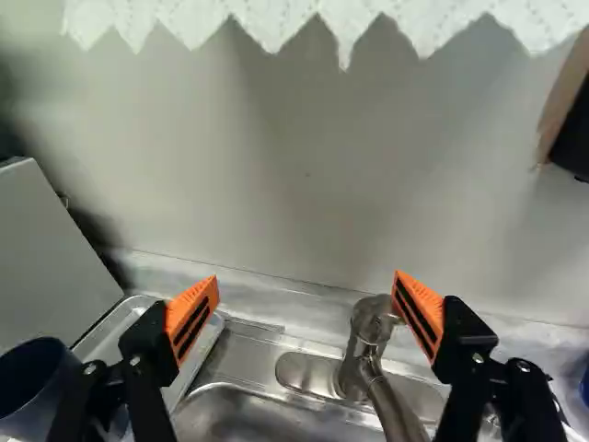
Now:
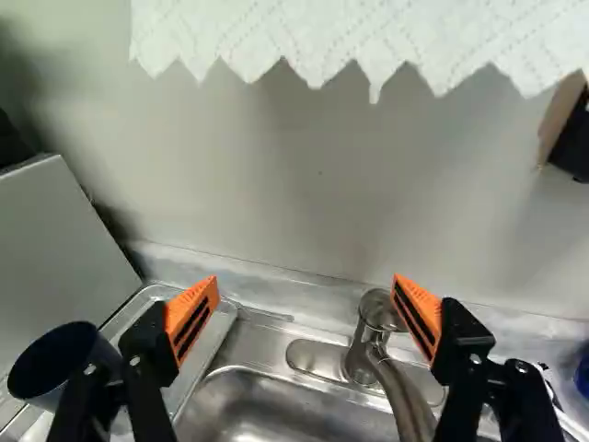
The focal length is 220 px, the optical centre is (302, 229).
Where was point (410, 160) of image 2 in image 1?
[403, 160]
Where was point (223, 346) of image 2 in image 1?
[208, 361]
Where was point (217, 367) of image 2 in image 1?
[201, 385]
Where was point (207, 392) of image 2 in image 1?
[190, 412]
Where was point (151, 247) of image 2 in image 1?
[132, 255]
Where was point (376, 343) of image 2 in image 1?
[370, 357]
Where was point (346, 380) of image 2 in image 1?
[339, 397]
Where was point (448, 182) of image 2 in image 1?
[443, 184]
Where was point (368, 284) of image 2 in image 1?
[361, 293]
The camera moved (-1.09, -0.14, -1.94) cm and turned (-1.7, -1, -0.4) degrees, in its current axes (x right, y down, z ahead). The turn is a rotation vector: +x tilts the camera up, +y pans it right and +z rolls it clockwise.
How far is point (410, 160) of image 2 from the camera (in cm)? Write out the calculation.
Match in image 1: (403, 160)
Lens distortion: small
Without the rotation = (403, 160) rotated by (1.7, 1, 0.4) degrees = (409, 153)
Shift in y = 153 - 160 = -7 px, too small to triangulate
Depth ≈ 26.8 cm
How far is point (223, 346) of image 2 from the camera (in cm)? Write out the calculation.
Match in image 1: (208, 361)
Lens distortion: small
Without the rotation = (208, 361) rotated by (1.7, 1, 0.4) degrees = (213, 351)
Shift in x = 213 - 223 = -10 px
Pixels from centre = 213 - 302 = -89 px
Depth = (focal length · move right - pixels from centre · move ahead) / shift = (220 · (-1.09) - (-89) · (-1.94)) / (-10) = (-239.8 - 172.66) / (-10) = -412.46 / (-10) = 41.2 cm
